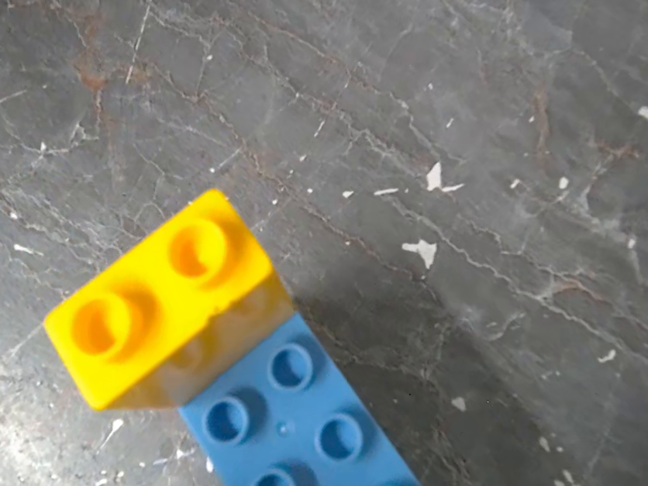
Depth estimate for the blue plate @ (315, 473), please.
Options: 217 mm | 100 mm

100 mm

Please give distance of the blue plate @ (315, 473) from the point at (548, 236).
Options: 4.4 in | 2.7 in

4.4 in

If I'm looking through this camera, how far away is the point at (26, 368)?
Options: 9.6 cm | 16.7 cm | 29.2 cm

16.7 cm

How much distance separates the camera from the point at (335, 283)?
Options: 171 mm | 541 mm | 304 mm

171 mm

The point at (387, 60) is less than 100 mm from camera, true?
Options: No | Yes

No

